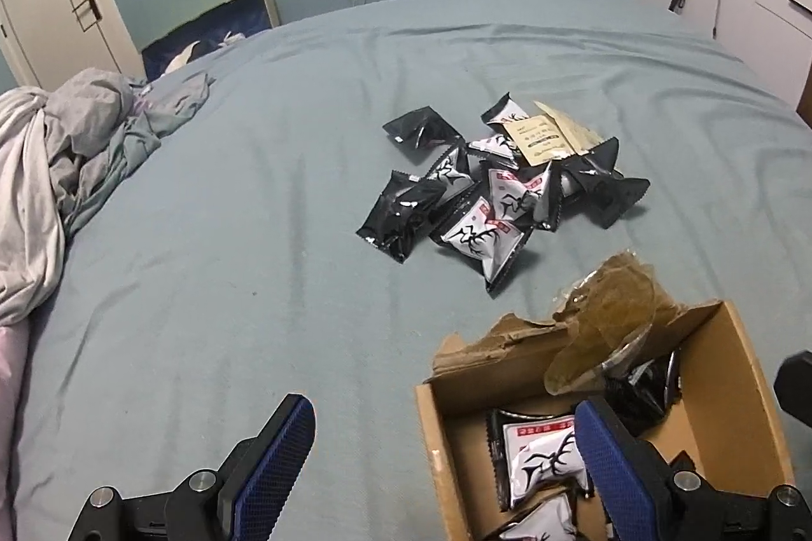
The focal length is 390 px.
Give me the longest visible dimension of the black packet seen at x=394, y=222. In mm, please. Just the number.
65
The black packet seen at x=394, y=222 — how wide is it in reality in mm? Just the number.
44
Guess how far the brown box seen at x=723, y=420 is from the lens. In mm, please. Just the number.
182
